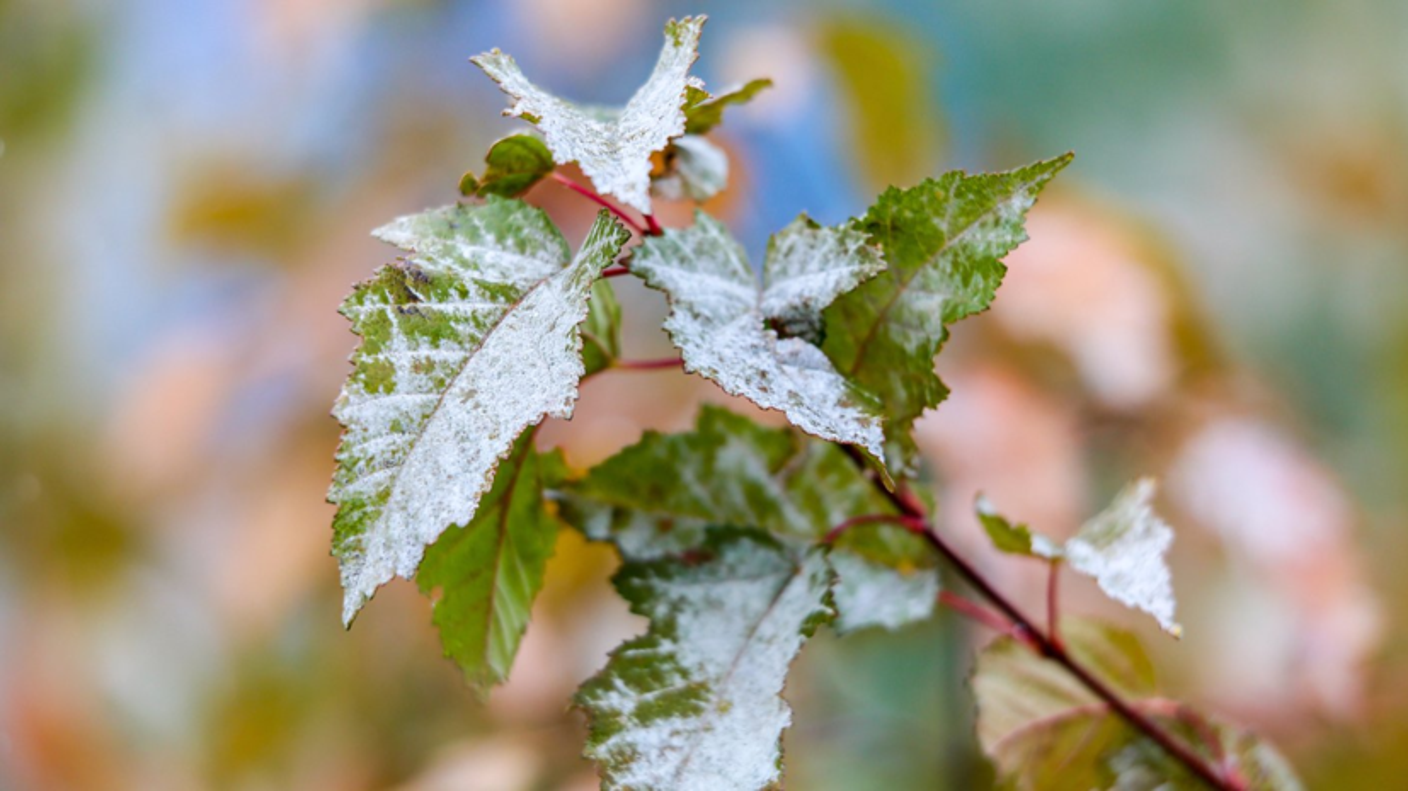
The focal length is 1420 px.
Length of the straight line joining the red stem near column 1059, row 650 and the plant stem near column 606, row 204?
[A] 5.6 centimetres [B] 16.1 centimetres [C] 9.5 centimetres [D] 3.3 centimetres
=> C
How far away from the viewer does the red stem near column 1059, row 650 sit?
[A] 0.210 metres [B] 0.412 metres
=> A
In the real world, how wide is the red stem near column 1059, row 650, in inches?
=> 0.1 inches
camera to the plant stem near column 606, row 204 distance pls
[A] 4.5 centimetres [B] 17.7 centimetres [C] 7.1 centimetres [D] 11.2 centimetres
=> B
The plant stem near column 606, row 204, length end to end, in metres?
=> 0.015 metres
